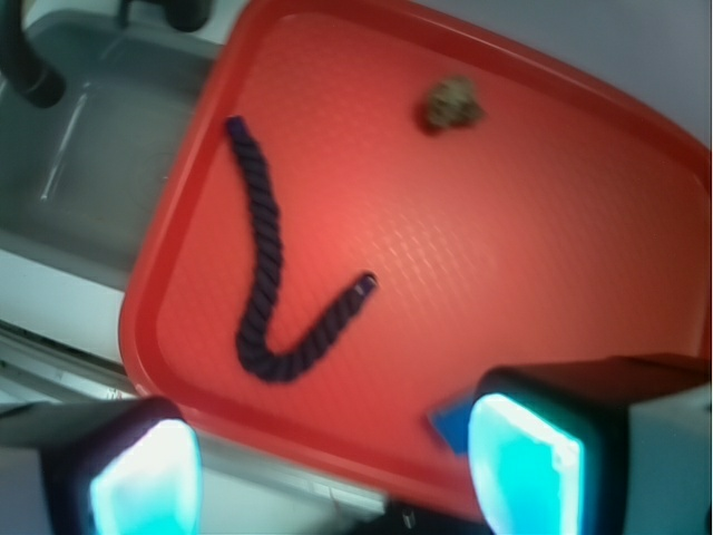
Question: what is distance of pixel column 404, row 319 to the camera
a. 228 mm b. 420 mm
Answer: a

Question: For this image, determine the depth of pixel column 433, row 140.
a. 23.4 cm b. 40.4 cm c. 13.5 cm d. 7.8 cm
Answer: a

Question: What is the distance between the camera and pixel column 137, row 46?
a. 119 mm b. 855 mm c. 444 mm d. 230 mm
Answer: d

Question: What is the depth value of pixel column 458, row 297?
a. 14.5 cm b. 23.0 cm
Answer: b

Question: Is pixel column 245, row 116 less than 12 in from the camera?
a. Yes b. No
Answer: a

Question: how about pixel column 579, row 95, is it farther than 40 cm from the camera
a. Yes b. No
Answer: b

